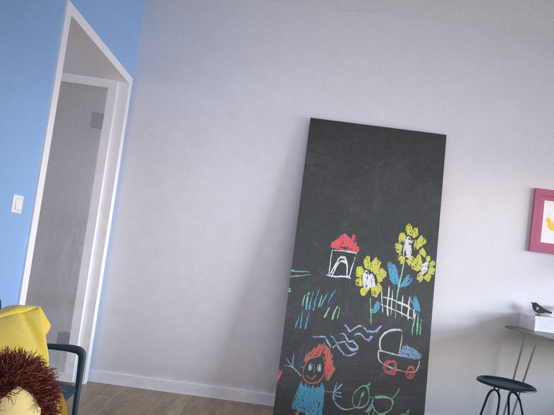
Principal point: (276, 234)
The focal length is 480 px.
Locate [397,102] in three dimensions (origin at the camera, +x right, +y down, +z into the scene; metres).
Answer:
(0.86, -0.93, 3.39)

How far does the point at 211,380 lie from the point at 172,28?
250cm

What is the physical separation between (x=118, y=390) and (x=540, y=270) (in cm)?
298

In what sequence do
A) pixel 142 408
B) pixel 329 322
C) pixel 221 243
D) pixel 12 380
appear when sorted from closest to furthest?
pixel 12 380
pixel 142 408
pixel 329 322
pixel 221 243

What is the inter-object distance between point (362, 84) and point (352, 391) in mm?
2108

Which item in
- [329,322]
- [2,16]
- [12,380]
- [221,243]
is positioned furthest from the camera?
[221,243]

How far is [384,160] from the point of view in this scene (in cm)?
331

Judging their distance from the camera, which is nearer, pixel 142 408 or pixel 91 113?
pixel 142 408

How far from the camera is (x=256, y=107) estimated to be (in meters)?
3.40

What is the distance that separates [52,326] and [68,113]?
145 cm

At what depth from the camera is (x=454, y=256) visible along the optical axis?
333 cm

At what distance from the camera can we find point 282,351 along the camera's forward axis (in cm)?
311

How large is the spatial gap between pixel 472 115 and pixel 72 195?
283cm

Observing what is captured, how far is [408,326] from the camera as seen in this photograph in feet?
10.3

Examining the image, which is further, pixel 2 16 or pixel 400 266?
pixel 400 266

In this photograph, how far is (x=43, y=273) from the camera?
3213 mm

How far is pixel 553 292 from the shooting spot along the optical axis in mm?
3306

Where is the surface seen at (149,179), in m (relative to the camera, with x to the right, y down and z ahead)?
(-0.90, -0.39, 3.38)

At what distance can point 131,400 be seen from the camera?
2999 millimetres

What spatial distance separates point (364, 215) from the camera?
3251mm

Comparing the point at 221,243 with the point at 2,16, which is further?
the point at 221,243

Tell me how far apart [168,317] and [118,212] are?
2.67 ft

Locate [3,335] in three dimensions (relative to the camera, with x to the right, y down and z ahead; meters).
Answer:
(-0.60, 0.22, 1.06)
